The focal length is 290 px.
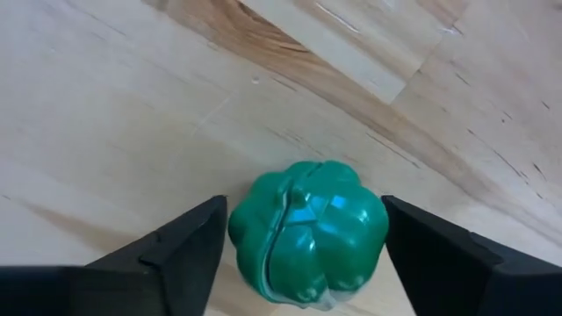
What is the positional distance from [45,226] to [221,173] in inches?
2.97

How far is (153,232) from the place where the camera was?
0.07 m

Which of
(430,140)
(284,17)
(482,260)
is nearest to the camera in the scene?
(482,260)

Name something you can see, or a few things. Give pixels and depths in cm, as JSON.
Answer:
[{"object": "green toy pepper", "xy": [309, 230], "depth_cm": 7.7}]

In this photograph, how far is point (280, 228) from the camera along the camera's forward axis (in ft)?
0.26

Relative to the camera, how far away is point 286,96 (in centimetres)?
9.7

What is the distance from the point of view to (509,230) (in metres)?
0.13

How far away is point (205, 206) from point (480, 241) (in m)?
0.08

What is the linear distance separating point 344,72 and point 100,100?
0.08 metres

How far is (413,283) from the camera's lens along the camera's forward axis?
8.5 cm

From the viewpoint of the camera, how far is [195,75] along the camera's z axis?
0.09m

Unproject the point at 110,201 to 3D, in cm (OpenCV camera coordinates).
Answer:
(-6.7, 1.6, 11.0)

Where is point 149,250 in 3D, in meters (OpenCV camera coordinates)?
(-0.030, 0.020, 0.063)

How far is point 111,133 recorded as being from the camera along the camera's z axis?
0.10 meters

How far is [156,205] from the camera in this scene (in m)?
0.11

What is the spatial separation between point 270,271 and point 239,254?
0.037 feet

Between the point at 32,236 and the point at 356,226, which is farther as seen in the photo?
the point at 32,236

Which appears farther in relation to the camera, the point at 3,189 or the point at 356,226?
the point at 3,189
